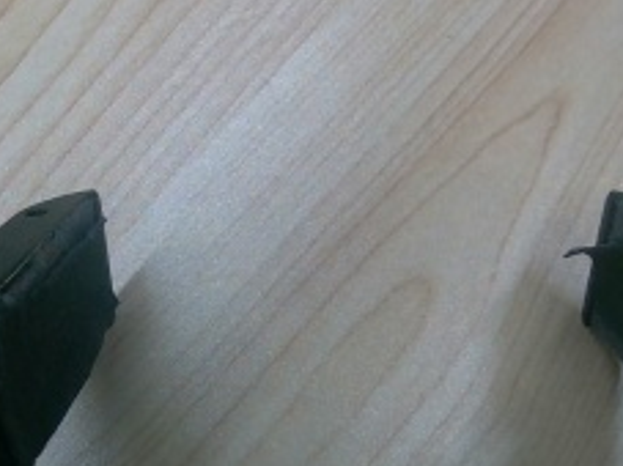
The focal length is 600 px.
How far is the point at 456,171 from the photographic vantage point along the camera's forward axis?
113 millimetres

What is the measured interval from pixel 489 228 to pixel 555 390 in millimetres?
30

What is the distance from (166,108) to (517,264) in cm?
7.3

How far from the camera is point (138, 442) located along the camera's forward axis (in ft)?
0.304

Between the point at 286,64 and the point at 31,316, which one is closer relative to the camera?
the point at 31,316

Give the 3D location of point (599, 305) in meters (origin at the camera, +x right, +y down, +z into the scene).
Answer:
(0.047, 0.012, 0.097)

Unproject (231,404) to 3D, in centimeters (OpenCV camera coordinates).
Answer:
(-1.3, 2.8, 9.5)

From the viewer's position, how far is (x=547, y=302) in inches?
4.04

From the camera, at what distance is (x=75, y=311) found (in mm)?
78

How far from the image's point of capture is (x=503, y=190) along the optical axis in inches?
4.39

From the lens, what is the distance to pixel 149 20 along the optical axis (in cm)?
12.8

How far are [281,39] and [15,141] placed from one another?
57mm

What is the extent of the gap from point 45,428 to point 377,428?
4.9 centimetres

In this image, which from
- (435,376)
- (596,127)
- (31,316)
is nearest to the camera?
(31,316)

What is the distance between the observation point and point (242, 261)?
0.105 m

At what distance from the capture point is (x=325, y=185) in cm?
11.2

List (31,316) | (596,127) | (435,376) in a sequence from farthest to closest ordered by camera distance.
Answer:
(596,127) → (435,376) → (31,316)

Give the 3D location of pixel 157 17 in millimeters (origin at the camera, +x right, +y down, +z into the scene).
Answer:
(-33, -46, 128)

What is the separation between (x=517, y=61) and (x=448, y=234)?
43mm

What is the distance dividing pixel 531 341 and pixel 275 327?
0.141ft

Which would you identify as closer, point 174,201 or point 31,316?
point 31,316

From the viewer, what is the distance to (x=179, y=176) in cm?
11.2

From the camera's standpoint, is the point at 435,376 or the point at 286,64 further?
the point at 286,64
